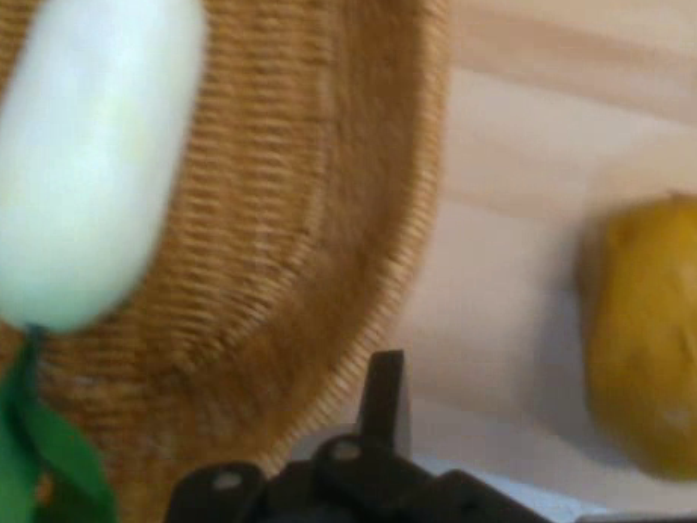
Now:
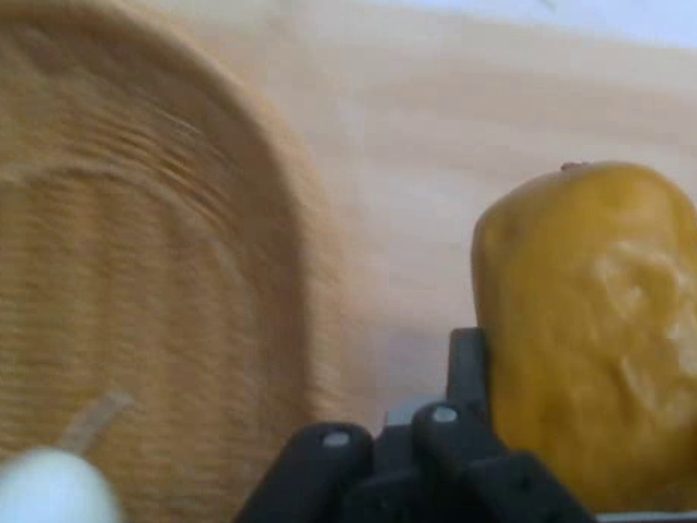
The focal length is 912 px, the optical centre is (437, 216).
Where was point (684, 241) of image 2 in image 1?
moved
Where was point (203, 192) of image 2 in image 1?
out of view
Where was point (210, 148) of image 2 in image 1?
out of view
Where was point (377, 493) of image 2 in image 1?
moved
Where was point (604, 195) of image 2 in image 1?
moved
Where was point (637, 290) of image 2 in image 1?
moved
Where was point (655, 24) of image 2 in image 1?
out of view
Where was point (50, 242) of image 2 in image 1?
out of view
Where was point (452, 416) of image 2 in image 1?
on the gripper
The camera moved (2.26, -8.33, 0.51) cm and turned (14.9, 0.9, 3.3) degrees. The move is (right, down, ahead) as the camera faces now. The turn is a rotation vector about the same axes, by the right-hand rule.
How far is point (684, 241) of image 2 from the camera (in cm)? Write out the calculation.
Same point in image 1: it moved, so can't triangulate
Estimated depth ≈ 17.2 cm
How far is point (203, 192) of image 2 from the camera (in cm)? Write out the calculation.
Same point in image 1: out of view, so can't triangulate
Estimated depth ≈ 36.4 cm
